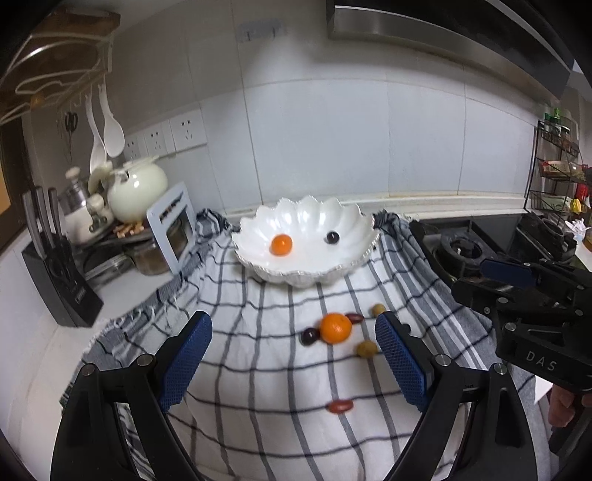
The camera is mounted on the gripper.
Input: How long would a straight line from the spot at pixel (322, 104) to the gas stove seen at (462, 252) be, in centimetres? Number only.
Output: 43.2
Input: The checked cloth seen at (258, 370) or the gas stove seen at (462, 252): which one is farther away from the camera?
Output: gas stove
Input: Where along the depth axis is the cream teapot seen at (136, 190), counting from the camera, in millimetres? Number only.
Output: 378
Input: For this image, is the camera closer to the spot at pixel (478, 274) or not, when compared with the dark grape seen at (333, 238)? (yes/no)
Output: Yes
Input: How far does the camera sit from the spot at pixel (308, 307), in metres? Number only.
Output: 0.360
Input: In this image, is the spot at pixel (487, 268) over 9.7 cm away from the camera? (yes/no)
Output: Yes
